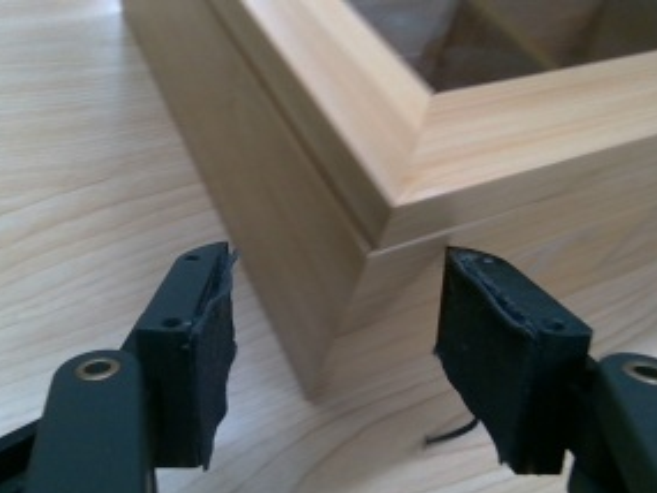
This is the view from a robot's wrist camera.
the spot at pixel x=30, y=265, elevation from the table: 0.0 cm
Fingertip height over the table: 5.0 cm
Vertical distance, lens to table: 14.6 cm
